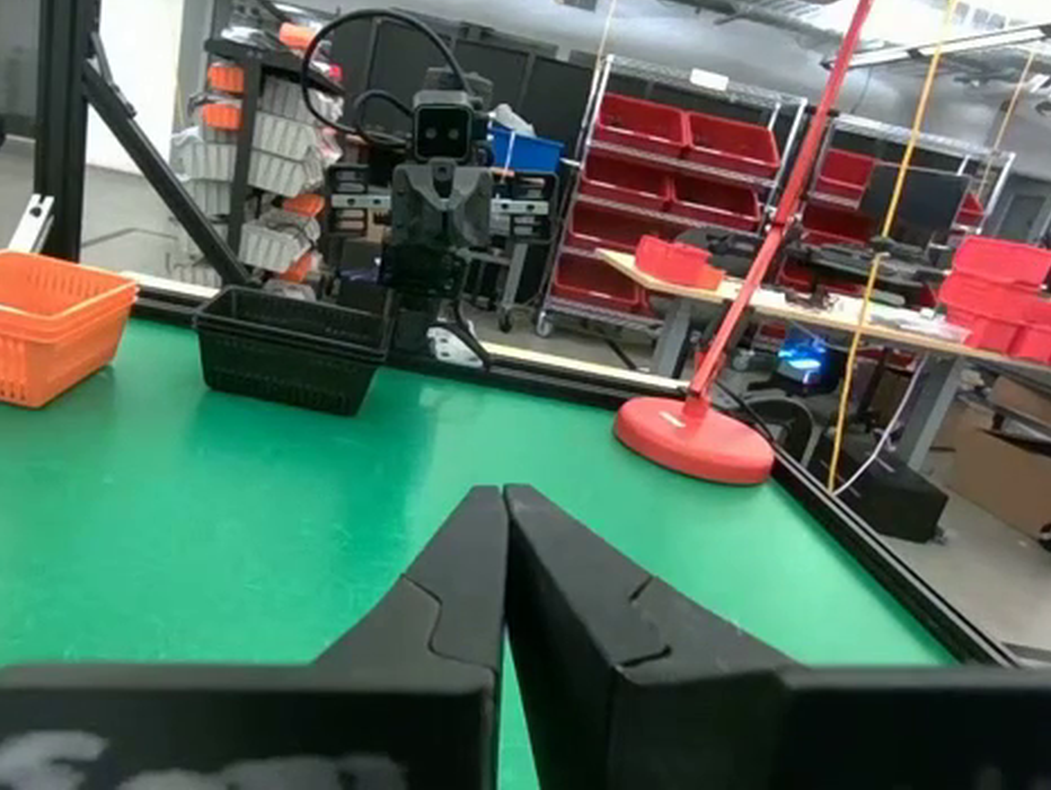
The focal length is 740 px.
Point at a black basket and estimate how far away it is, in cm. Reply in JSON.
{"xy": [292, 350], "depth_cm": 56.2}
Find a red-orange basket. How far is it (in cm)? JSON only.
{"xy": [10, 317], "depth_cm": 45.0}
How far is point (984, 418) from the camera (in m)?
3.081
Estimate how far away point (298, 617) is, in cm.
34.5
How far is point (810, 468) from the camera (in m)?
2.860
